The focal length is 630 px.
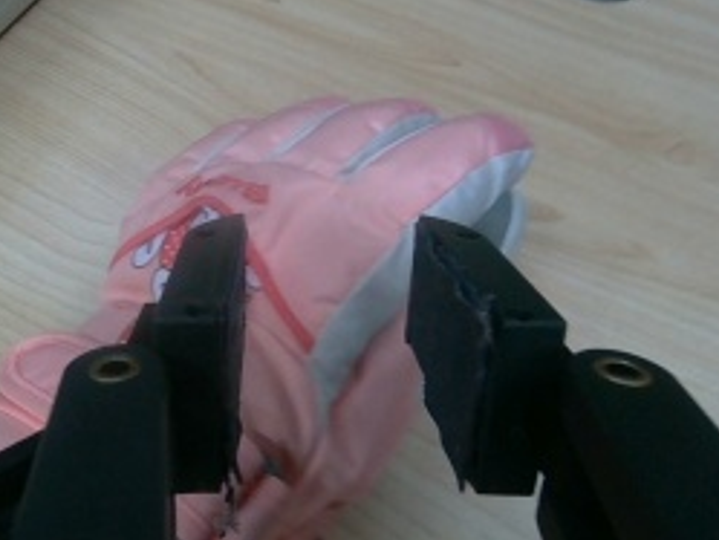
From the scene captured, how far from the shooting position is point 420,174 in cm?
16.4

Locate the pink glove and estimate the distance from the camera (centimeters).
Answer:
(336,194), 15.9 centimeters

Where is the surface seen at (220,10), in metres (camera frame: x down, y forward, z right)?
(-0.134, 0.310, -0.071)

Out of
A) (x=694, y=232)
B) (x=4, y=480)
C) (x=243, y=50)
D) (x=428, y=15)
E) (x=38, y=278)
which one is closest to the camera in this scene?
(x=4, y=480)

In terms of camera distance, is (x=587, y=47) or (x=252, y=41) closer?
(x=252, y=41)

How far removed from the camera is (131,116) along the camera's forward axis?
271 mm

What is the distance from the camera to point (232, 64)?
0.29 metres

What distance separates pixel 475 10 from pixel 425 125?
0.18 meters

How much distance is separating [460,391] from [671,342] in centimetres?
19.3

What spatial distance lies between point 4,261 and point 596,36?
298 mm

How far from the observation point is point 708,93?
1.035ft

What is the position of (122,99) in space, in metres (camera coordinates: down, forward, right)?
(-0.079, 0.275, -0.110)

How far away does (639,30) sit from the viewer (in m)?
0.33

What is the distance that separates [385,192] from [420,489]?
0.353 ft

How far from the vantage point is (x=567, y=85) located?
309 millimetres

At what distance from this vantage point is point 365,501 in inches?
8.26

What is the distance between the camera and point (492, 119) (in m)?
0.18

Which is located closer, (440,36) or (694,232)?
(694,232)
